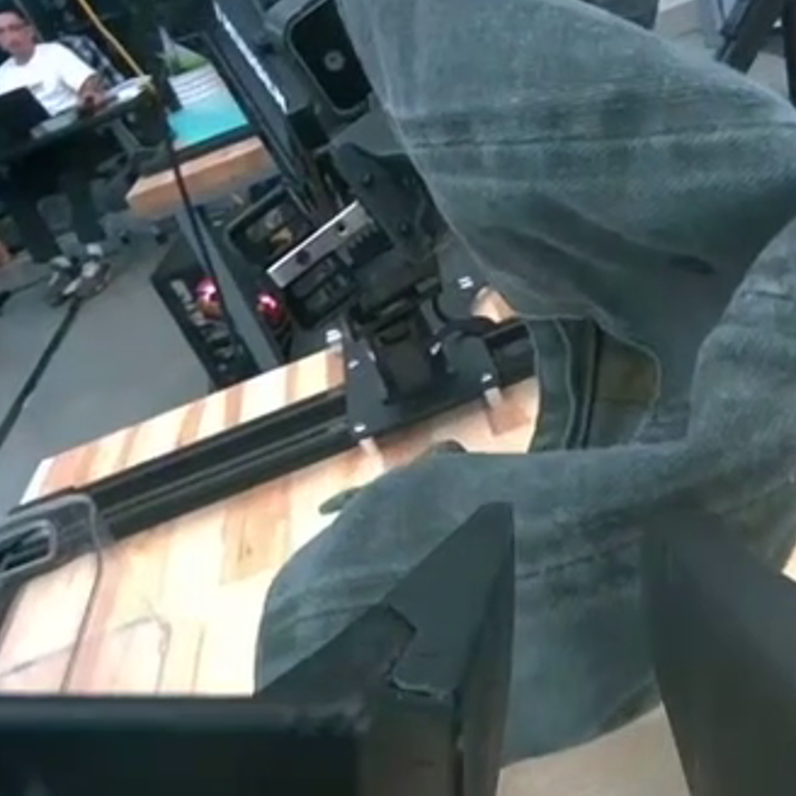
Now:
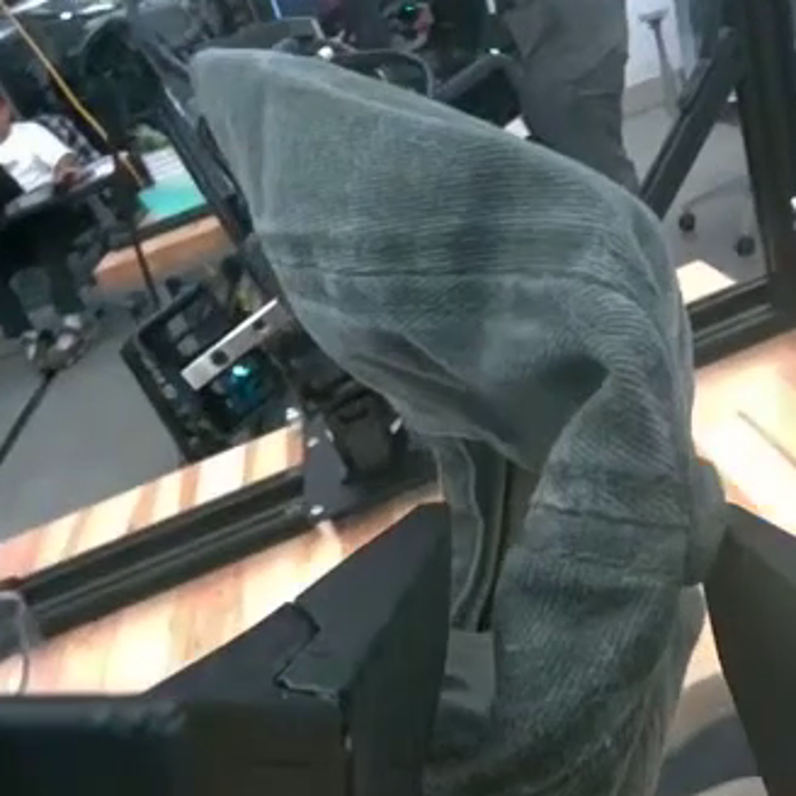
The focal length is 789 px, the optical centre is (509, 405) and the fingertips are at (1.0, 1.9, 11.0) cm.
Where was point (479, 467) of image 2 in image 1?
[574, 349]
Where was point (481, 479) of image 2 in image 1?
[576, 360]
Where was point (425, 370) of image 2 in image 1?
[560, 237]
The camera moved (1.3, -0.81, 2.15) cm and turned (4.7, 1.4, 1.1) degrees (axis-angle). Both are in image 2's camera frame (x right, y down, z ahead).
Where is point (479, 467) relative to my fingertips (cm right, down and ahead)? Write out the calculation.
Match in image 1: (574, 349)
Lens distortion: small
With the camera's turn undone = (574, 349) rotated by (-4.7, -1.4, -1.1) degrees = (554, 413)
Parallax in x = 554 - 479 = 75 px
Pixels from centre = 554 - 509 = 45 px
Depth = (focal length * move right - pixels from centre * move ahead) / parallax = (789 * 1.3 - 45 * 2.15) / 75 = (1025.7 - 96.75) / 75 = 928.95 / 75 = 12.4 cm
Right of the camera = (x - centre x) * depth / focal length = (479 - 509) * 12.4 / 789 = -0.5 cm
Down from the camera = (y - centre y) * depth / focal length = (467 - 405) * 12.4 / 789 = 1.0 cm
From the fingertips = (right, down, depth) - fingertips = (-0.5, 1.0, 12.4) - (1.0, 1.9, 11.0) = (-1.5, -0.9, 1.4) cm
Between the fingers? no
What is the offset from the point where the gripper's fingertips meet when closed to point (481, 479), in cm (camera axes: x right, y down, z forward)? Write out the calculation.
Match in image 1: (576, 360)
Lens distortion: small
With the camera's turn undone = (576, 360) rotated by (-4.7, -1.4, -1.1) degrees = (556, 424)
Parallax in x = 556 - 481 = 75 px
Pixels from centre = 556 - 509 = 47 px
Depth = (focal length * move right - pixels from centre * move ahead) / parallax = (789 * 1.3 - 47 * 2.15) / 75 = (1025.7 - 101.05) / 75 = 924.65 / 75 = 12.3 cm
Right of the camera = (x - centre x) * depth / focal length = (481 - 509) * 12.3 / 789 = -0.4 cm
Down from the camera = (y - centre y) * depth / focal length = (479 - 405) * 12.3 / 789 = 1.2 cm
From the fingertips = (right, down, depth) - fingertips = (-0.4, 1.2, 12.3) - (1.0, 1.9, 11.0) = (-1.4, -0.7, 1.3) cm
Between the fingers? no
